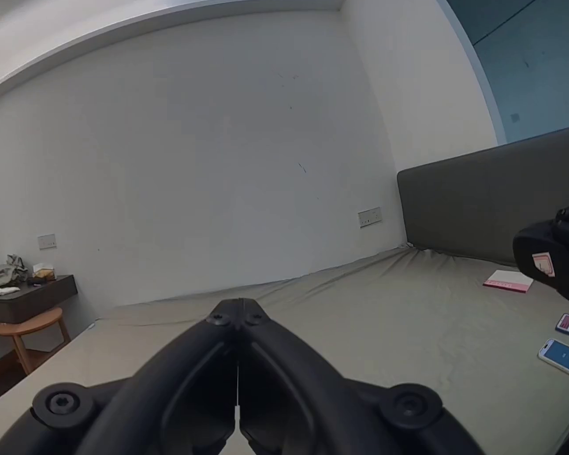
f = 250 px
### What's the distance from my viewpoint to the point at (250,266)?
About 4.8 ft from the camera.

### What's the distance from my viewpoint to the point at (43,87)?
About 3.4 ft from the camera.

### What's the distance from my viewpoint to the point at (317,224)?
About 5.1 ft from the camera.

